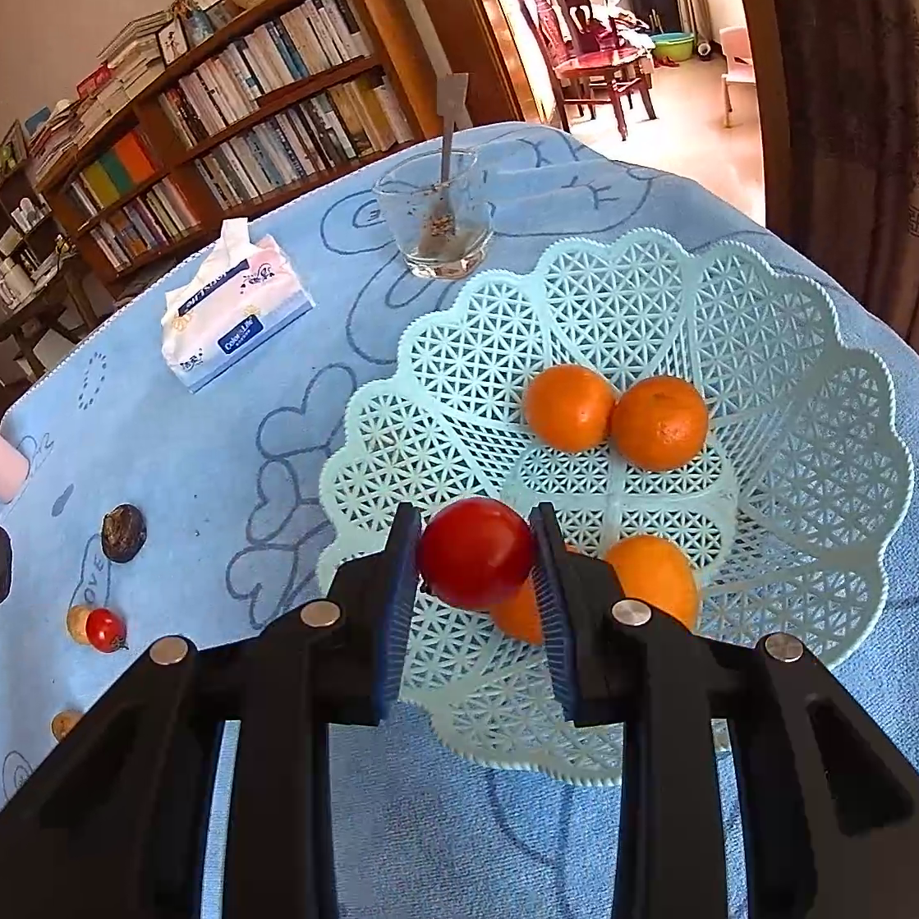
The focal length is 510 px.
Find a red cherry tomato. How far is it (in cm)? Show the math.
Pixel: (478, 549)
Opposite edges: (434, 594), (516, 512)
Size in the image = sqrt((516 - 434)^2 + (594 - 512)^2) = 116 px
Real size: about 2.6 cm
Distance = focal length * real size / size in the image = 510 * 2.6 / 116 = 11.4 cm
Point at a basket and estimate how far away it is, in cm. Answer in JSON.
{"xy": [784, 516], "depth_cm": 15.6}
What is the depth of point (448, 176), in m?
0.34
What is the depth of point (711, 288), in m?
0.20
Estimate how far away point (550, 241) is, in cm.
33.1
